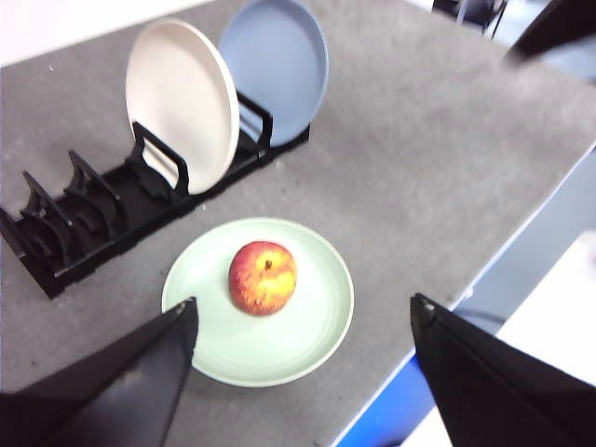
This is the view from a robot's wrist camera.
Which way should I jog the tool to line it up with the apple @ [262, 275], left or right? I'm going with left.
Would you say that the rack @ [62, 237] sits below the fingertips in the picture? No.
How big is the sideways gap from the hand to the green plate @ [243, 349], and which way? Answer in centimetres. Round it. Probably 6 centimetres to the left.
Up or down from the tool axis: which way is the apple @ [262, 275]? You'd move down.
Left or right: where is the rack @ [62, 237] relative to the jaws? I'd say left.
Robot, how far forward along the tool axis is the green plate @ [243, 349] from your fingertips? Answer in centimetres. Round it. Roughly 24 centimetres.
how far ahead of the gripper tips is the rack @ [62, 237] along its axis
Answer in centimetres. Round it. 33 centimetres in the pointing direction.
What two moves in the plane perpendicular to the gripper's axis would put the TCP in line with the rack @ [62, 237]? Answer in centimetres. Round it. It's 27 centimetres to the left and 11 centimetres down.
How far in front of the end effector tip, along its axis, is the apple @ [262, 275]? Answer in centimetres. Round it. Roughly 26 centimetres ahead of the tips.
